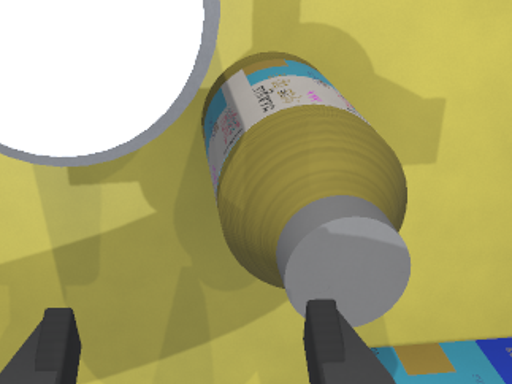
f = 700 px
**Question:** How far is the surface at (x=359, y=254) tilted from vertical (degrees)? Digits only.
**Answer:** 90

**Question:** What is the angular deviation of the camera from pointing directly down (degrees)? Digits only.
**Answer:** 23

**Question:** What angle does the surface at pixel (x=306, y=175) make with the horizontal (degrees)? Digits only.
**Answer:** 62

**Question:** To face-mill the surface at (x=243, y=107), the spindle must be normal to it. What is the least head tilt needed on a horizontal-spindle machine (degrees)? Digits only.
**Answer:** 0

